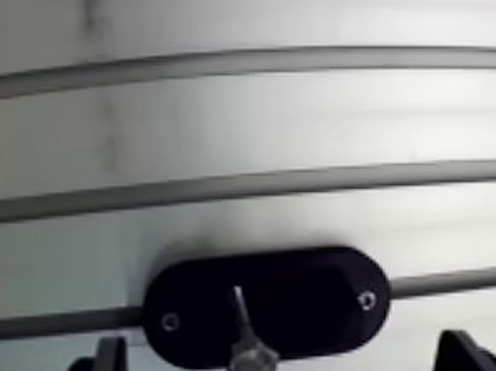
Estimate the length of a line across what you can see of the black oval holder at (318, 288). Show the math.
Actual size: about 10.3 cm
Edges: (142, 321), (389, 293)
Size in the image = sqrt((389 - 142)^2 + (321 - 293)^2) = 249 px
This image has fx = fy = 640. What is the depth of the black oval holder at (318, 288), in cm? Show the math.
Distance from the camera = focal length * actual size / size in the image = 640 * 10.3 / 249 = 26.5 cm
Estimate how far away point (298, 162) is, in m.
0.251
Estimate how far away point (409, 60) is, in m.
0.248
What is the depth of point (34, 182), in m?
0.249
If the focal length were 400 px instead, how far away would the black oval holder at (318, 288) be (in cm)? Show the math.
Distance from the camera = focal length * actual size / size in the image = 400 * 10.3 / 249 = 16.5 cm
